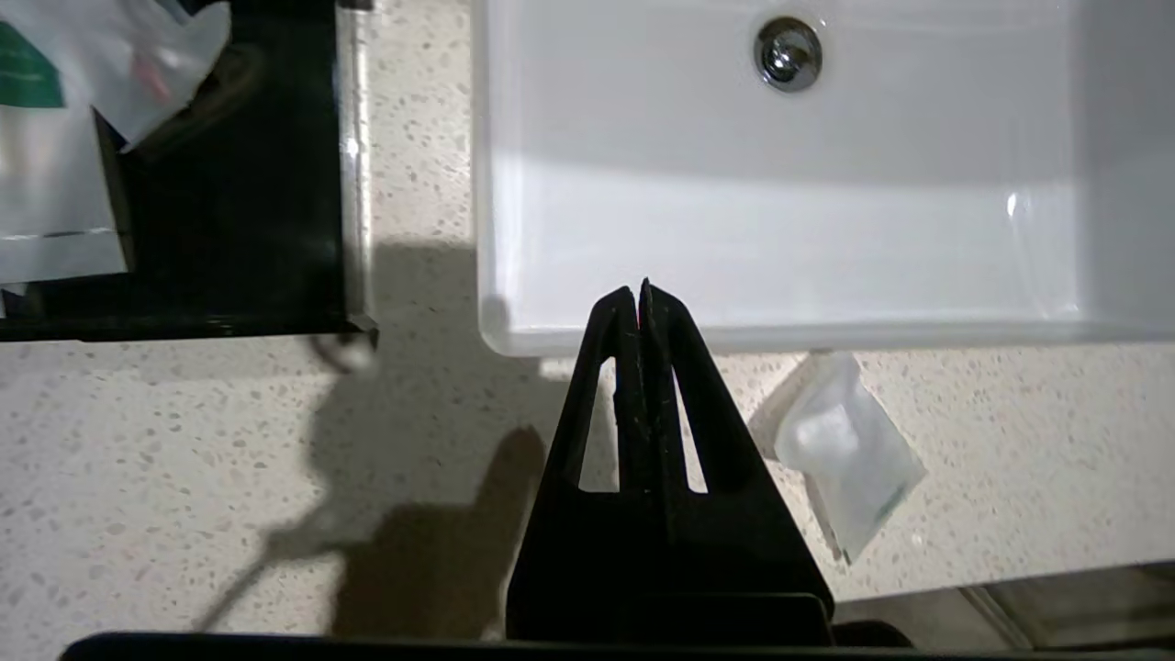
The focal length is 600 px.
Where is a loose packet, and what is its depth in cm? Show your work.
Pixel: (849, 450)
Endpoints: (804, 389), (889, 516)
Apparent span = sqrt((889 - 804)**2 + (516 - 389)**2) = 153 px
Actual span ~ 8.3 cm
Depth = focal length * actual span / apparent span = 600 * 8.3 / 153 = 32.5 cm
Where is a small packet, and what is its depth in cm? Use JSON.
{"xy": [156, 55], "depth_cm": 22.5}
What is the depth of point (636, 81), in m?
0.433
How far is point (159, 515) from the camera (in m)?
0.241
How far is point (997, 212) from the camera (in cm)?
49.2
